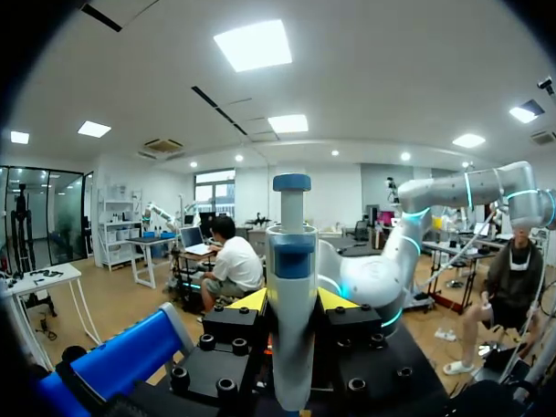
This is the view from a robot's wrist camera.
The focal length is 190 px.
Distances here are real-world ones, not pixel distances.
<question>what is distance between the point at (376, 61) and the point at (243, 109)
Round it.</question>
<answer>1.9 meters</answer>
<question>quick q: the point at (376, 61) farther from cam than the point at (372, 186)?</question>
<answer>No</answer>
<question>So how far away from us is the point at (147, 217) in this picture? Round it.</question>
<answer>2.3 meters</answer>
